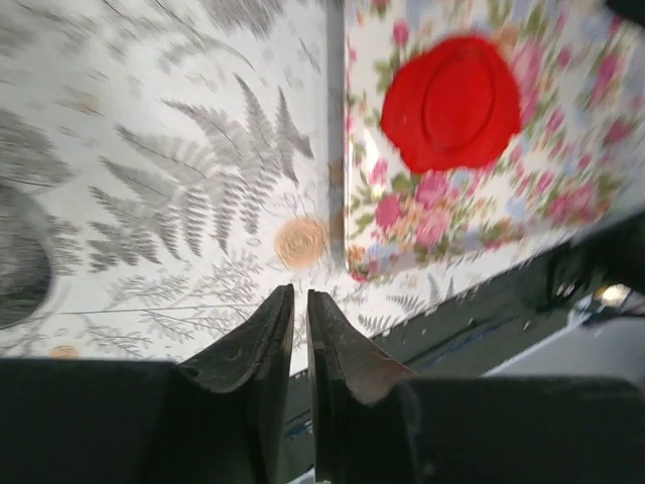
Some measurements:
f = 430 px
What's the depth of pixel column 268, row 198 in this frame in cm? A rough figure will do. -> 29 centimetres
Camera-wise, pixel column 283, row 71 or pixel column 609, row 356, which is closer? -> Pixel column 283, row 71
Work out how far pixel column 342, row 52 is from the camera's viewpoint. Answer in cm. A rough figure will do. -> 27 centimetres
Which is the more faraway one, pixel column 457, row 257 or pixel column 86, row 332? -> Pixel column 457, row 257
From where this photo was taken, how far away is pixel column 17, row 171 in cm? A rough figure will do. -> 22 centimetres
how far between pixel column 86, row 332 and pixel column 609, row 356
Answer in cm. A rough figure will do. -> 63 centimetres
